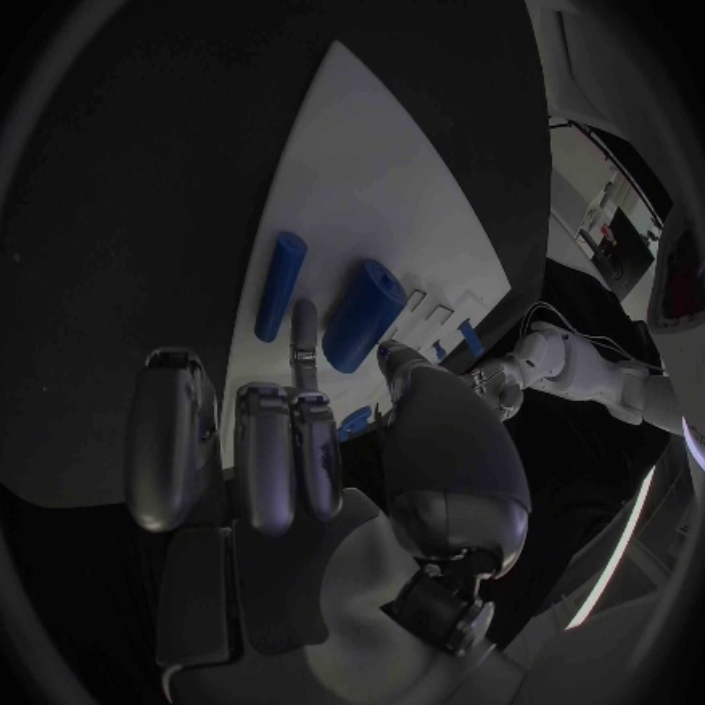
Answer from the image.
### Could you estimate how far the spot at pixel (266, 214) is from the camera? I need it in inches.
2.8

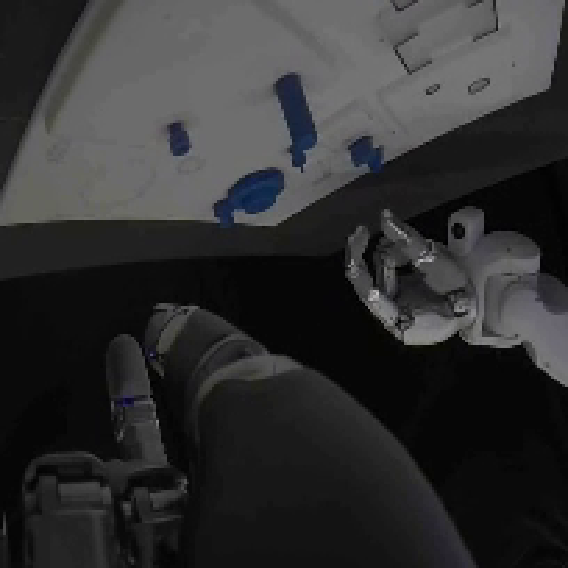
### Could you estimate how far the board near (154, 65) is from the camera? I need it in inches.
6.8

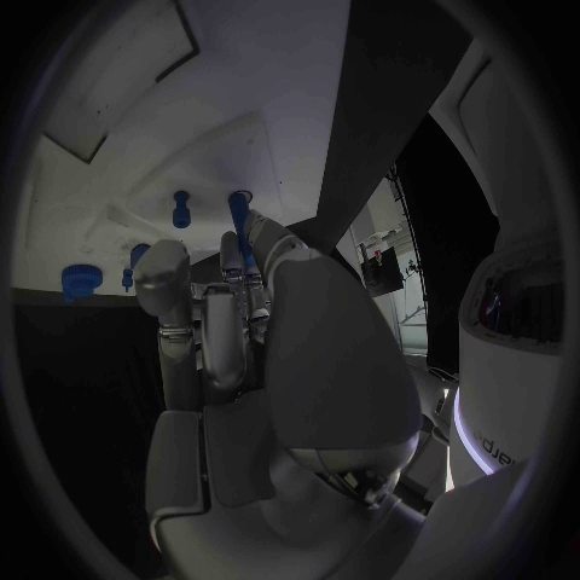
### Could you estimate how far the spot at pixel (351, 177) is from the camera? I need it in inches.
6.3

